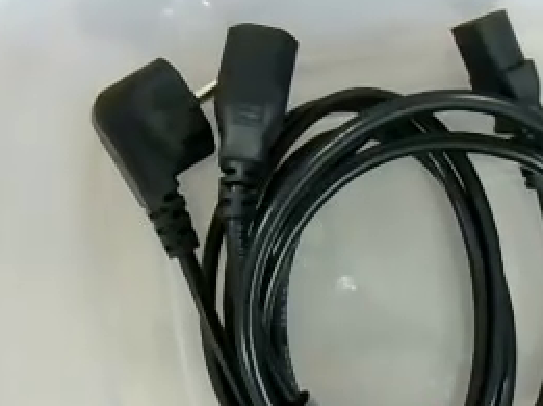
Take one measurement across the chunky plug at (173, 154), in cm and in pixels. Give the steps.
Physical span ≈ 3.1 cm
Edge pixels: (127, 182), (211, 132)
Apparent span = √((211 − 127)² + (182 − 132)²) = 98 px
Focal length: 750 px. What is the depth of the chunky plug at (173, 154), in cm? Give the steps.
Distance = focal length × physical span / apparent span = 750 × 3.1 / 98 = 23.7 cm
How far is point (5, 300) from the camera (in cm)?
20.0
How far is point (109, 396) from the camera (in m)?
0.259
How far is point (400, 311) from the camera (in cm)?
27.6
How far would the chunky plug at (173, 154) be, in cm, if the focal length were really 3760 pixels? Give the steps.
Distance = focal length × physical span / apparent span = 3760 × 3.1 / 98 = 118.9 cm
